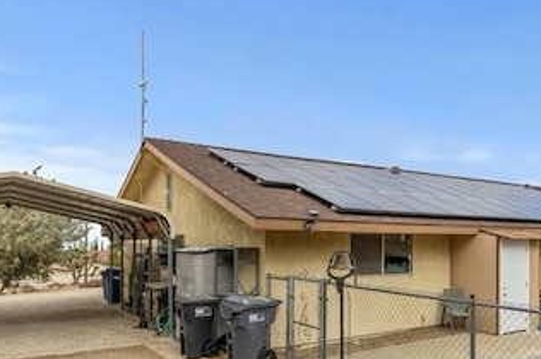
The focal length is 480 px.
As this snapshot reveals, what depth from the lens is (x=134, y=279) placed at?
13580mm

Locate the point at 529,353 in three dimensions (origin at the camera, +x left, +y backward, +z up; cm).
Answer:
(-450, -766, -300)

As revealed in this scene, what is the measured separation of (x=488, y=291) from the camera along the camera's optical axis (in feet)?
31.2

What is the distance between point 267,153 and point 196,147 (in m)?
2.03

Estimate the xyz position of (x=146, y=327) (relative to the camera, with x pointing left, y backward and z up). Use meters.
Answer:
(2.81, -11.03, -3.42)

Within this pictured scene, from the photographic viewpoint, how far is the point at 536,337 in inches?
354

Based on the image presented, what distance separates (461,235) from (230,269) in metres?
5.10

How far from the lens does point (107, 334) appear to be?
411 inches

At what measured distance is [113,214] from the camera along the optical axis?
13078 mm

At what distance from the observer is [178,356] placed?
8111mm

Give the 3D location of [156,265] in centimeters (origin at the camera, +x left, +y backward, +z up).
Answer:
(283, -1237, -224)

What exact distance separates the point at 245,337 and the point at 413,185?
7522 mm

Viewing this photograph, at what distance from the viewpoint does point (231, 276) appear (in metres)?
8.80

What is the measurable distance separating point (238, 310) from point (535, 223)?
27.2 feet

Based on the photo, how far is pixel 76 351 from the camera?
8770mm

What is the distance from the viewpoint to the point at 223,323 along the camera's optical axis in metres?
7.92

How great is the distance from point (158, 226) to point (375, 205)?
5.17 m

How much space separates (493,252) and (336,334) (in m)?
3.77
